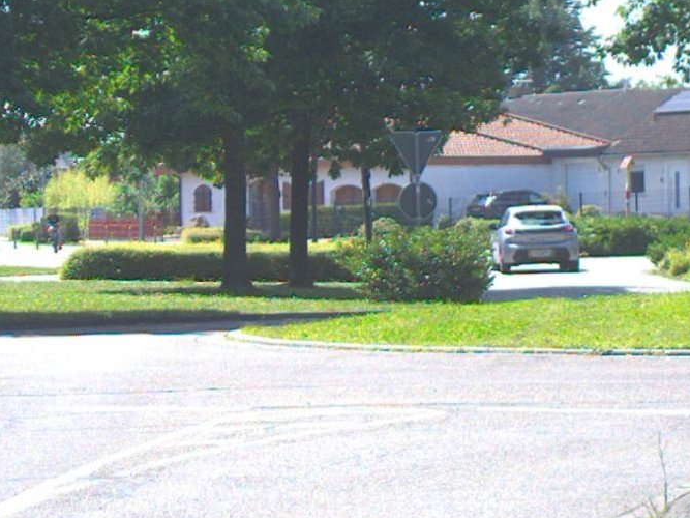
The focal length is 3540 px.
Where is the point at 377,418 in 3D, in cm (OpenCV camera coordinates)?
(22, 108, 2427)

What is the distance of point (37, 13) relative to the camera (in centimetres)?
4209

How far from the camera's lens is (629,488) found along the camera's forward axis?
19.1m

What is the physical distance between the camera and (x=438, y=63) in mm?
57984

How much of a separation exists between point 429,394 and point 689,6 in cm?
3621

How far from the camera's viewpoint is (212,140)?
194 ft

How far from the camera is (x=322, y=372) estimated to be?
30500mm

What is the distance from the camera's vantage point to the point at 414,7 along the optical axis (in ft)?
191

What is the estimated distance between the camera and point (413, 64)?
57959 millimetres

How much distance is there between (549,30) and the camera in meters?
59.3

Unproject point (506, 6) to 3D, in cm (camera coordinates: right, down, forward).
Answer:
(264, -412, 5863)

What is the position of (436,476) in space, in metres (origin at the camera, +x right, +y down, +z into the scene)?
(0.50, 1.19, 19.76)

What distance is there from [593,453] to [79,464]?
3129mm

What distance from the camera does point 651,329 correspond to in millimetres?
33492
